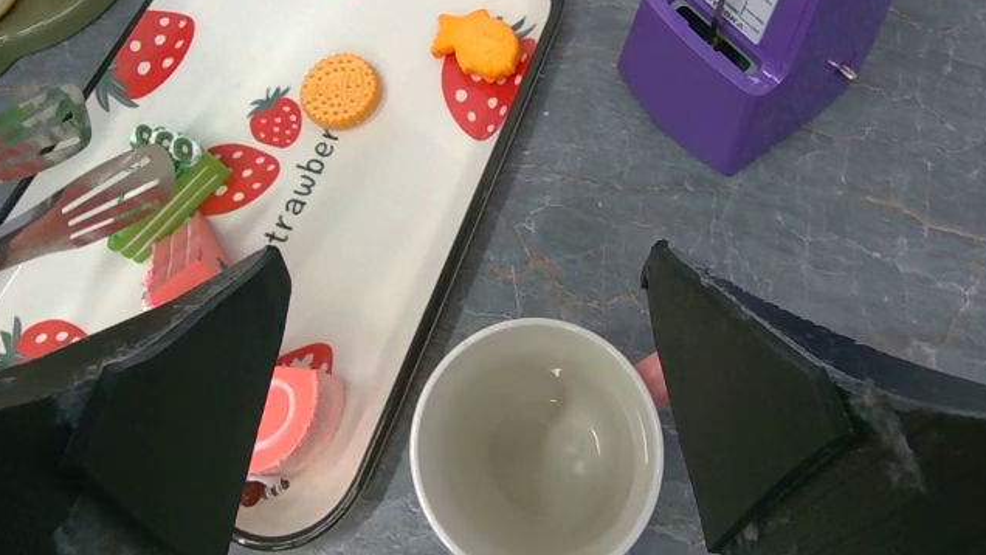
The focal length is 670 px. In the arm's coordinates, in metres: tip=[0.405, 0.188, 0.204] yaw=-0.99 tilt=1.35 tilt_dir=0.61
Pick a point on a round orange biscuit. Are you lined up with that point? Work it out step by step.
Round orange biscuit: at (338, 89)
Spot straight below the gripper: (499, 356)
Gap right in the picture ≈ -0.098 m
Gap up in the picture ≈ 0.175 m
Picture right, in the arm's axes = (cos(yaw), sin(yaw)) = (cos(-0.99), sin(-0.99)) = (0.549, -0.836)
Picture up, in the arm's axes = (-sin(yaw), cos(yaw)) = (0.836, 0.549)
Move = gap right · picture right + gap up · picture up = -0.098 · (0.549, -0.836) + 0.175 · (0.836, 0.549) = (0.092, 0.178) m
Goal = tip + move = (0.405, 0.188) + (0.092, 0.178) = (0.497, 0.366) m
Distance to move = √(0.092² + 0.178²) = 0.200 m
Lined up (within 0.02 m)? 0.200 ≥ 0.02, so no
